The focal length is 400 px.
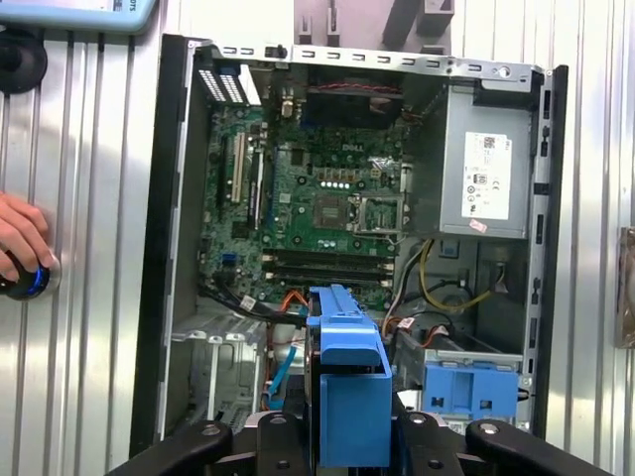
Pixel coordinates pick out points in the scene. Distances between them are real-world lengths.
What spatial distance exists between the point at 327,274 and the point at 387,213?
10.6 centimetres

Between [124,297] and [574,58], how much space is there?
67.7 centimetres

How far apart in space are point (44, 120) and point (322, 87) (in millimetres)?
397

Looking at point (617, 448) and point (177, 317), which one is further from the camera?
point (617, 448)

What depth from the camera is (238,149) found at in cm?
47.8

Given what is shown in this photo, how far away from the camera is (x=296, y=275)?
1.588ft

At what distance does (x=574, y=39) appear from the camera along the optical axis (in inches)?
20.63

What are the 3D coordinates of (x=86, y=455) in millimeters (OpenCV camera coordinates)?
(-296, 277, 505)

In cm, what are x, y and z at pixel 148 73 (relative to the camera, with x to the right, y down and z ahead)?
(-22.0, -22.3, 51.6)

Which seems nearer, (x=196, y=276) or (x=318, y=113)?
(x=318, y=113)

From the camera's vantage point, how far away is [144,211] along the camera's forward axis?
20.13 inches

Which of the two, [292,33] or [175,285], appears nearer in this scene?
[175,285]

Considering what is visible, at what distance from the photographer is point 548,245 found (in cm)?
34.2

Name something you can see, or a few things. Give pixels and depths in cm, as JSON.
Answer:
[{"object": "blue latch", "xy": [472, 386], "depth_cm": 33.9}, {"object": "disk", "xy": [347, 386], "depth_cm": 11.6}]

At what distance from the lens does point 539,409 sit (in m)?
0.340

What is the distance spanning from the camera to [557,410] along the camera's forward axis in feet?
1.687

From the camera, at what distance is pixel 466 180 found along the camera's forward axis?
0.355 meters

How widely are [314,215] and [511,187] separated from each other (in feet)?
0.740
